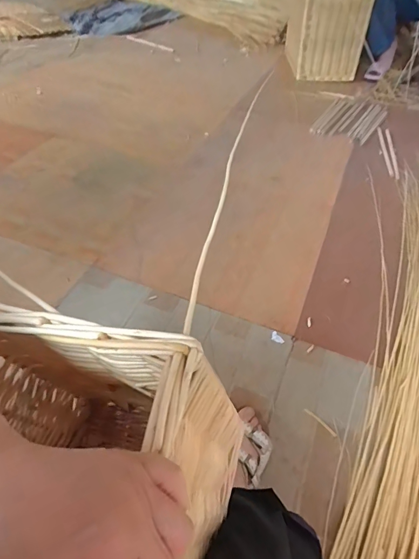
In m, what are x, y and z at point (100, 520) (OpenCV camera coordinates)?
(-0.048, 0.107, 0.169)

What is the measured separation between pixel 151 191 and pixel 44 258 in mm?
415

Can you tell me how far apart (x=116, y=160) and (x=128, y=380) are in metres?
1.197

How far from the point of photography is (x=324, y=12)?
168.0 cm

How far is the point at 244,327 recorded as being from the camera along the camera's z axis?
3.104 ft

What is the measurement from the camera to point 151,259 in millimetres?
1124

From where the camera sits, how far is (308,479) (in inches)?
28.37

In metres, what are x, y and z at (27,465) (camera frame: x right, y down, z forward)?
(-0.086, 0.088, 0.180)

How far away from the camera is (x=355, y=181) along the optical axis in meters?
1.340

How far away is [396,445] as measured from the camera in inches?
28.83

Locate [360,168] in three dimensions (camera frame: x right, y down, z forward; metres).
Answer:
(0.554, -0.404, 1.391)

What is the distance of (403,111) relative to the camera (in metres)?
1.660

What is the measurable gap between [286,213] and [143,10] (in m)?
1.916

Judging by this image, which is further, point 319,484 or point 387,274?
point 387,274

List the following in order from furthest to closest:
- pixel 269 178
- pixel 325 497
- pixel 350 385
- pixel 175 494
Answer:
pixel 269 178, pixel 350 385, pixel 325 497, pixel 175 494

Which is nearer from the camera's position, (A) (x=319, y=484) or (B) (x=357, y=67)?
(A) (x=319, y=484)

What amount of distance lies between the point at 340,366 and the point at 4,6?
265.5 centimetres

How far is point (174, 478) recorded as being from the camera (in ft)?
0.683

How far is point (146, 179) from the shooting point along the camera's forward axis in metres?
1.321

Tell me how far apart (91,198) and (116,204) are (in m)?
0.088

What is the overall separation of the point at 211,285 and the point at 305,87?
1374 mm

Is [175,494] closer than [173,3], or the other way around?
[175,494]

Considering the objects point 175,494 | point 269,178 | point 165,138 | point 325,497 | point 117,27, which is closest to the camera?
point 175,494
